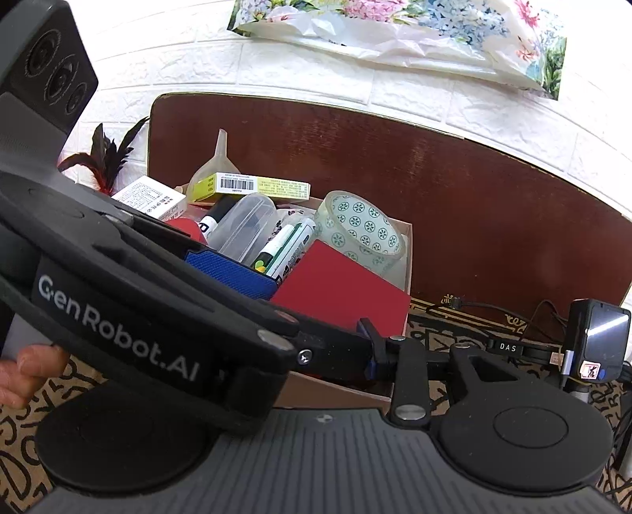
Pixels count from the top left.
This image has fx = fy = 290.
which one is more distant point (386, 93) or point (463, 364)
[a] point (463, 364)
[b] point (386, 93)
Answer:
[b]
Guess how far point (235, 127) is from the lens.
[a] 80.2 cm
[b] 38.7 cm
[c] 166.2 cm
Answer:
[b]
Find the distance between point (142, 107) and point (386, 93).
[a] 44.2 cm
[b] 13.5 cm
[c] 24.4 cm
[d] 7.4 cm
Answer:
[a]
Estimate how far from the lens point (229, 252) is.
[a] 11.6 cm
[b] 21.6 cm
[c] 40.1 cm
Answer:
[b]
